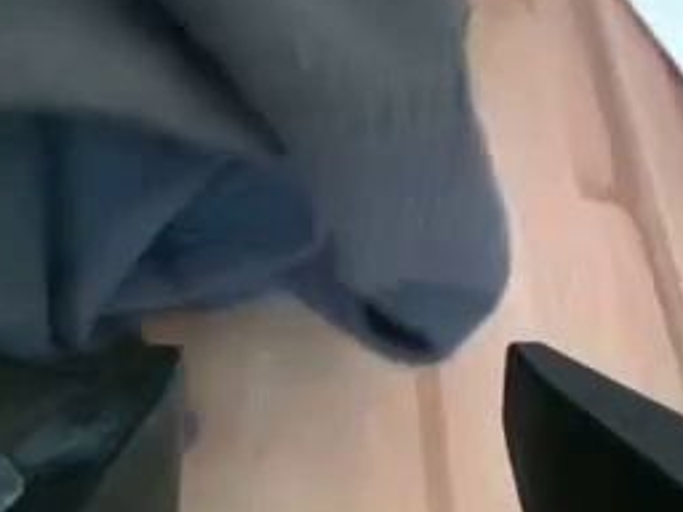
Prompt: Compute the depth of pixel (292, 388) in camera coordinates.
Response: 259 mm

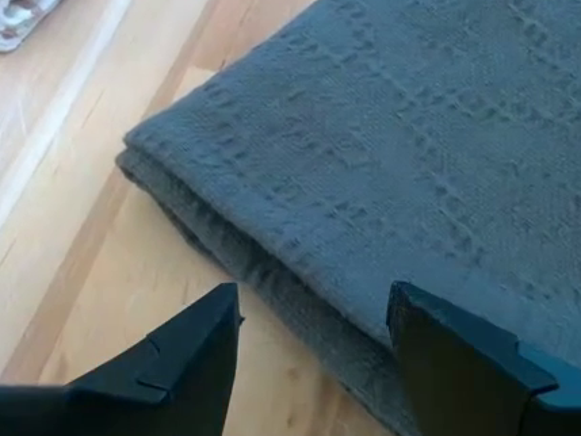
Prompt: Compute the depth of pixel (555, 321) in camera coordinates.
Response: 135 mm

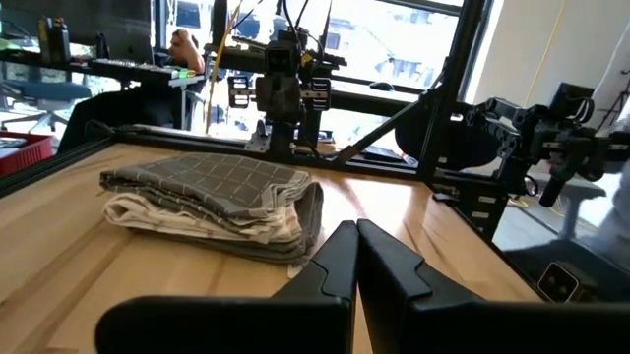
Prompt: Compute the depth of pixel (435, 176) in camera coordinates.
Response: 814 mm

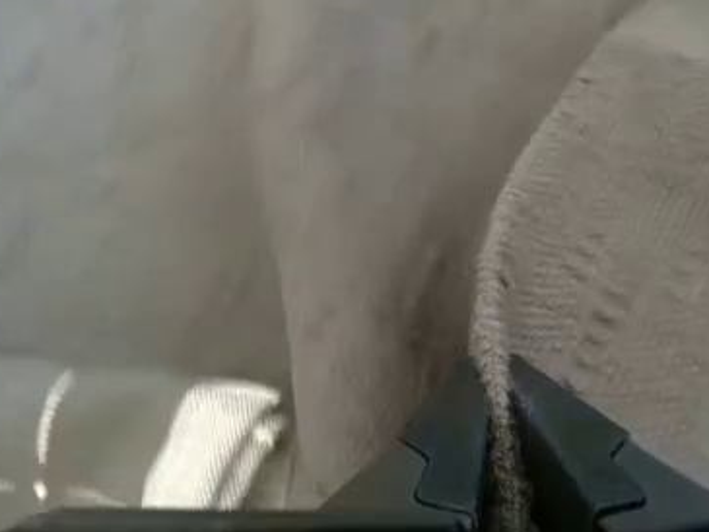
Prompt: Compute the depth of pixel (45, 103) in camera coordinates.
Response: 234 mm

